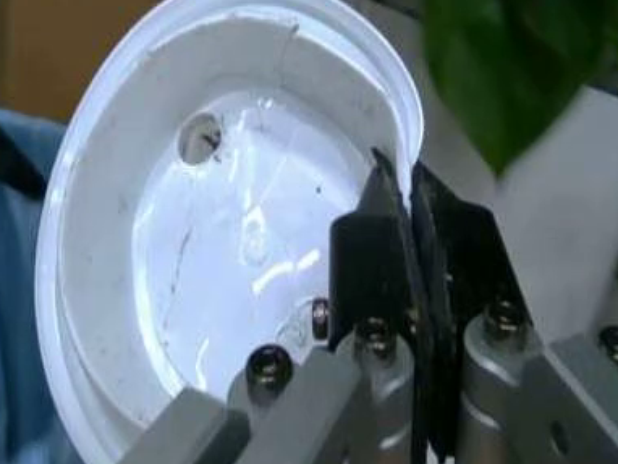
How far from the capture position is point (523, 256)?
51.1cm

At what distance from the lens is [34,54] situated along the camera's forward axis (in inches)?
34.84

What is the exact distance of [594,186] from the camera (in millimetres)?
509

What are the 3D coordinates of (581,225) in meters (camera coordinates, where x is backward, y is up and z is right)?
(-0.522, 0.005, 0.284)

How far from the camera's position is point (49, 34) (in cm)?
88.7

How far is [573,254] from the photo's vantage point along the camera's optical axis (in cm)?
53.2

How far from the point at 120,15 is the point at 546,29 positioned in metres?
0.783

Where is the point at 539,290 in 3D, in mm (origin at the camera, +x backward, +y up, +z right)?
(-532, -46, 241)

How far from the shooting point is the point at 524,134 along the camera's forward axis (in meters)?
0.391

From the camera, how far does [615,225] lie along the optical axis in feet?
1.764

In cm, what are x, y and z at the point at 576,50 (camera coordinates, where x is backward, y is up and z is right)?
(-33.2, 9.1, 18.0)

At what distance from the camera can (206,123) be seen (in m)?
0.161

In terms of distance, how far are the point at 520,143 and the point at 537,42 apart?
2.39 inches

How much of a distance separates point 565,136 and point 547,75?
13.6 centimetres

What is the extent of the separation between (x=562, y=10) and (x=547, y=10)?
0.012 meters

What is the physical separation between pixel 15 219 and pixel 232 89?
21.3 centimetres

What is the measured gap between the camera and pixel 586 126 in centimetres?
48.0
